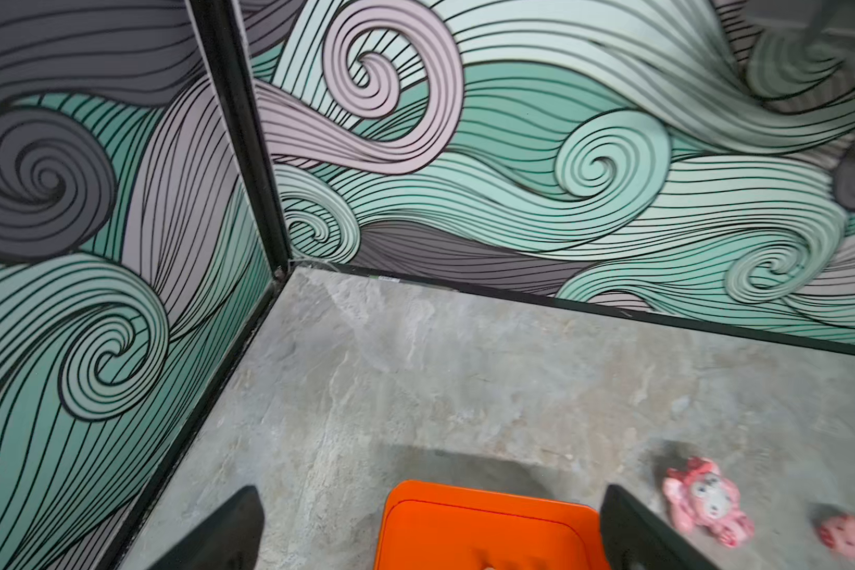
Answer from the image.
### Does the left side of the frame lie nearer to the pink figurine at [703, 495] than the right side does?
no

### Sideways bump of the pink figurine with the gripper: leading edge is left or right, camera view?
right

